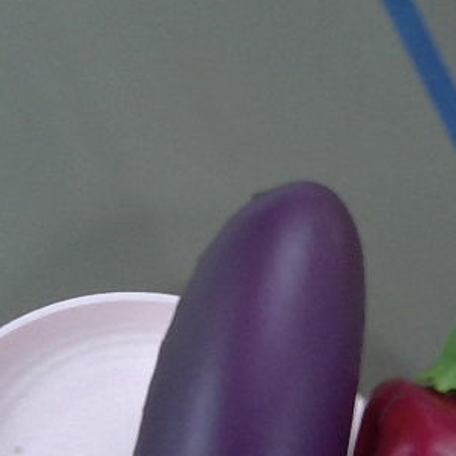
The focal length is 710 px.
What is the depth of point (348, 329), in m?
0.135
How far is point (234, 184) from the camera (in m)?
0.274
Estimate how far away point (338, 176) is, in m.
0.268
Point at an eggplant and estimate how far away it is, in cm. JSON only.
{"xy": [241, 452], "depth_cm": 12.2}
